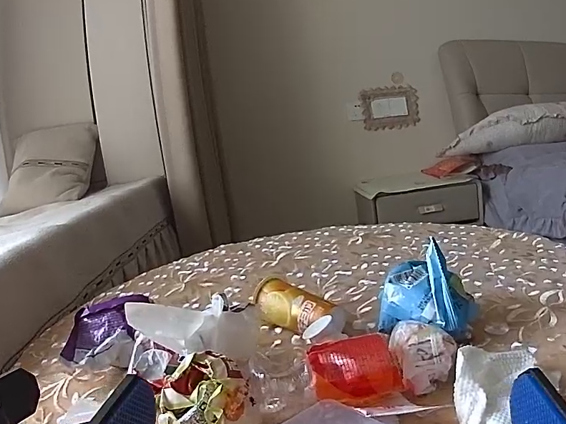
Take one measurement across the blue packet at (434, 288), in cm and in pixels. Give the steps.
Actual size ≈ 7.4 cm
Endpoints: (383, 283), (465, 291)
Size in the image = √((465 − 383)² + (291 − 283)²) = 82 px
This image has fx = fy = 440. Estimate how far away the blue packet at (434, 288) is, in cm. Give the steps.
Depth = focal length × actual size / size in the image = 440 × 7.4 / 82 = 39.7 cm
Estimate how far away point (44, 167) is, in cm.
131.5
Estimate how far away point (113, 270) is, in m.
0.871
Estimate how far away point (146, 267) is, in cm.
107.5
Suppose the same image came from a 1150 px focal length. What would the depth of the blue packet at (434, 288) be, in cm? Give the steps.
Depth = focal length × actual size / size in the image = 1150 × 7.4 / 82 = 103.8 cm
